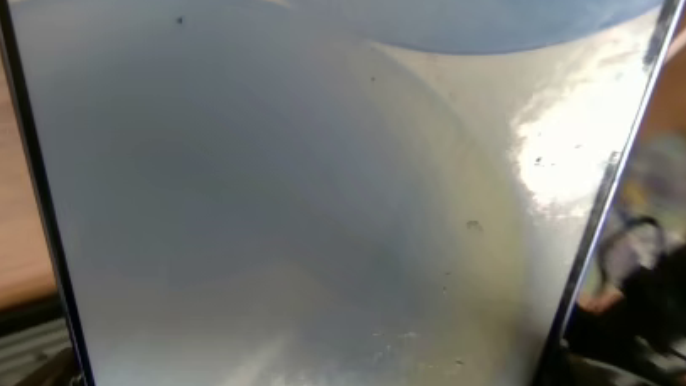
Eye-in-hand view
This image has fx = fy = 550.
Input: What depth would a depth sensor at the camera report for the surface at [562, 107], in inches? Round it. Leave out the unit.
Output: 3
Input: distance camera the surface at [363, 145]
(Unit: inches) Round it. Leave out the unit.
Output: 3
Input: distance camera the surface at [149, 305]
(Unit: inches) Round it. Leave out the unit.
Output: 3
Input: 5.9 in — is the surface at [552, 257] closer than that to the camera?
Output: Yes
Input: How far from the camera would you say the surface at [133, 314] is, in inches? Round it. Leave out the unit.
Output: 3
